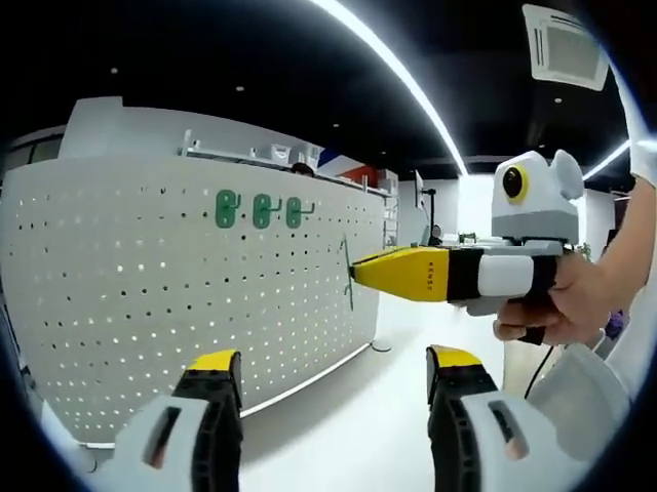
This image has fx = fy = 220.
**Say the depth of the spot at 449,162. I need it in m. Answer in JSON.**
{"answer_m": 4.122}

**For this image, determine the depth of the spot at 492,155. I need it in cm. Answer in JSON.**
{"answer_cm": 349.6}

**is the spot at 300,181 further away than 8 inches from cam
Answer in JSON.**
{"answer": true}

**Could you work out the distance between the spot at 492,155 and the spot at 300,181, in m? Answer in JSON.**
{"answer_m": 5.222}

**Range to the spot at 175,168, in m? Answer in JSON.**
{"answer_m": 0.173}

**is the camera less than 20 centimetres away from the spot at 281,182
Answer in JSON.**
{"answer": false}

